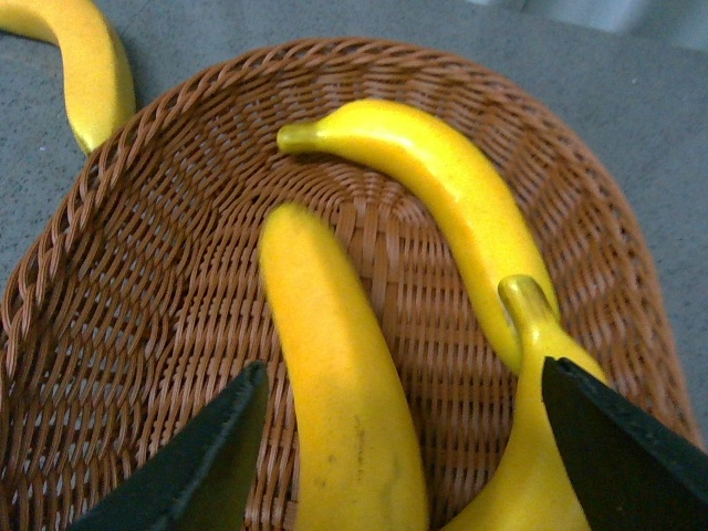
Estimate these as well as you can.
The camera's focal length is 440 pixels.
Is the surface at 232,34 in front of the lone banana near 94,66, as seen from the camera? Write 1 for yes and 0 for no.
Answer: 0
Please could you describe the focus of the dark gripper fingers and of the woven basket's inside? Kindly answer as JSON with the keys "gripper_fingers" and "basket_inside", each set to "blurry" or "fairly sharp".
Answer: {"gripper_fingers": "blurry", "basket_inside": "fairly sharp"}
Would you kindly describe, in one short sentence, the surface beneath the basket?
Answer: The basket is on a grey surface with small dark speckles.
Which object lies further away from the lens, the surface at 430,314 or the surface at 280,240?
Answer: the surface at 430,314
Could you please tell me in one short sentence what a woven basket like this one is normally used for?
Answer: It is normally used for holding or carrying things such as fruit.
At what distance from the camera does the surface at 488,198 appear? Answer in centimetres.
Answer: around 22.3 cm
